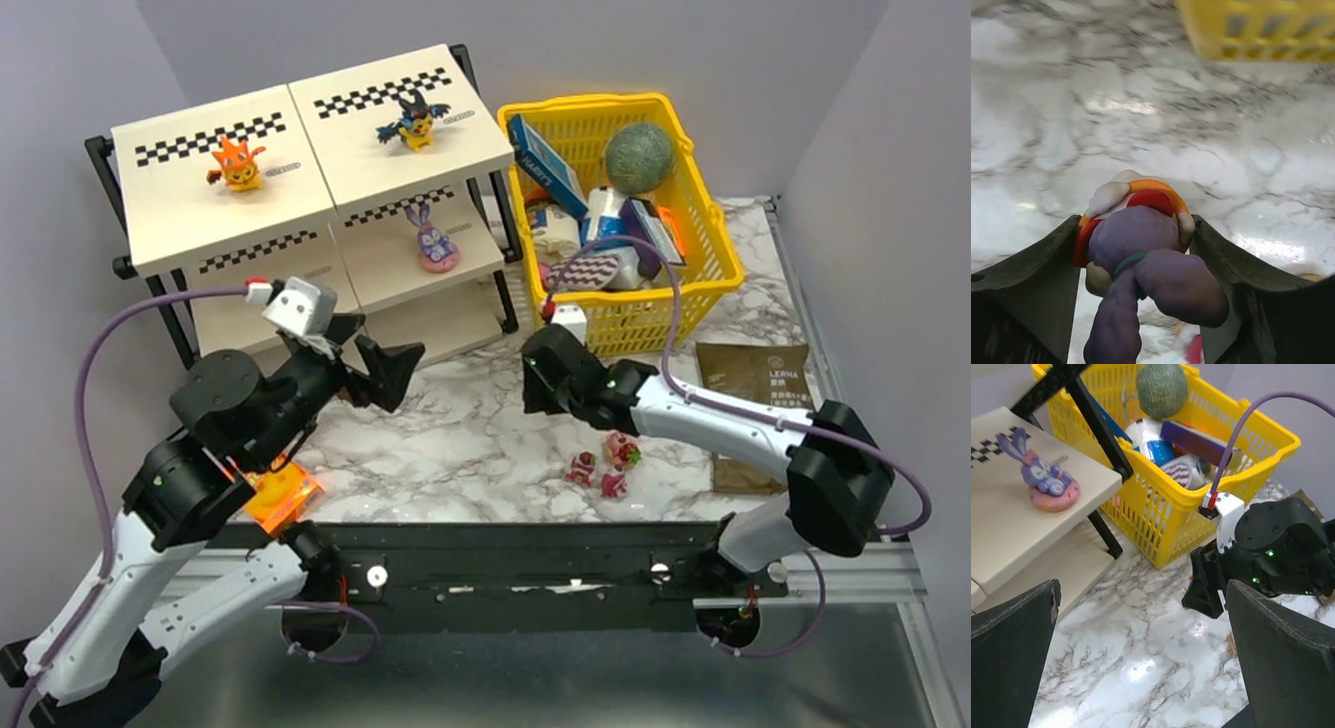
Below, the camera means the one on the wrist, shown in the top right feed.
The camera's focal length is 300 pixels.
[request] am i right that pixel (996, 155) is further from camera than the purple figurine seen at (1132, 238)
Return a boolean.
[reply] True
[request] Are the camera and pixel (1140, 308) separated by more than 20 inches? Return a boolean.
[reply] False
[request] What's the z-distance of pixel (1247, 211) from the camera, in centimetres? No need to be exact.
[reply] 23
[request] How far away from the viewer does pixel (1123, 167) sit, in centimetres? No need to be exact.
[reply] 23
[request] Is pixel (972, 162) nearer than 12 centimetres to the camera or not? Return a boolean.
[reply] False
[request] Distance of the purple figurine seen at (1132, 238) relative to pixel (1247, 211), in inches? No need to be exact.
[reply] 6
